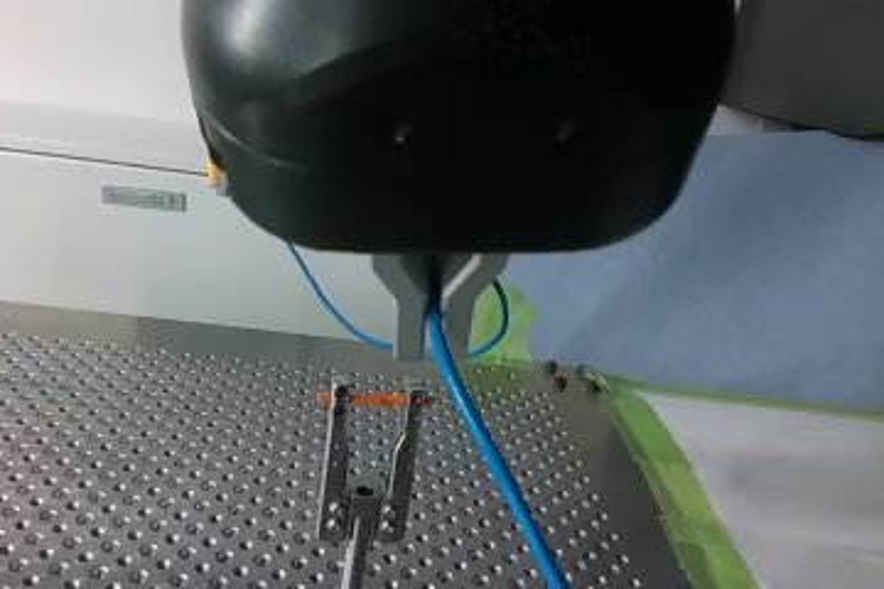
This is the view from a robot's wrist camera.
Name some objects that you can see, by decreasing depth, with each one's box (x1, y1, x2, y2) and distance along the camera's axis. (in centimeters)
green tape: [599, 373, 884, 422], 68.6 cm
green tape: [471, 282, 756, 589], 47.5 cm
metal forked bracket: [319, 378, 425, 589], 26.5 cm

